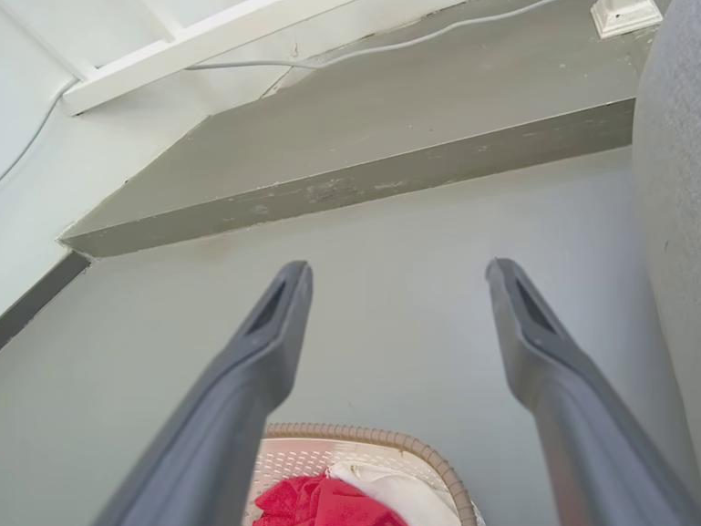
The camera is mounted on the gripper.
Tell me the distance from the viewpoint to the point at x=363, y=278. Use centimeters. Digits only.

58.7

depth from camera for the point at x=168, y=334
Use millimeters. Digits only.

712

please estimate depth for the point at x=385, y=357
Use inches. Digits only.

20.1

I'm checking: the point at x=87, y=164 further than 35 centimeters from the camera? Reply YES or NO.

YES.

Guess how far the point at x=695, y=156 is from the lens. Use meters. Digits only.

0.188

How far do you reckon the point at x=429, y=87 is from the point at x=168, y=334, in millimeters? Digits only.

543

